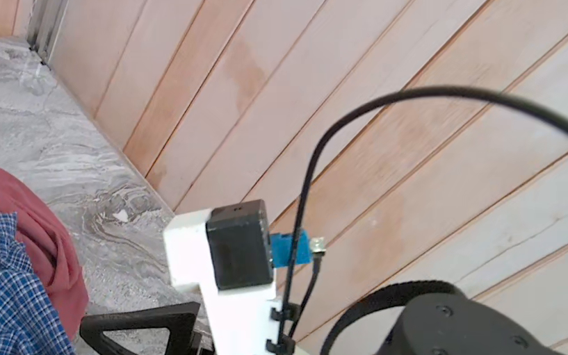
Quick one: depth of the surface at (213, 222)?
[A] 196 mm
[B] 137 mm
A
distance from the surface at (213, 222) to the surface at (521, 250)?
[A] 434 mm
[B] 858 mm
A
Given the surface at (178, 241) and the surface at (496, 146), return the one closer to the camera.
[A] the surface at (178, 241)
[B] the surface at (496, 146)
A
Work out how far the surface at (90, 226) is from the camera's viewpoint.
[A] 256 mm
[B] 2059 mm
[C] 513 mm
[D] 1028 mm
C
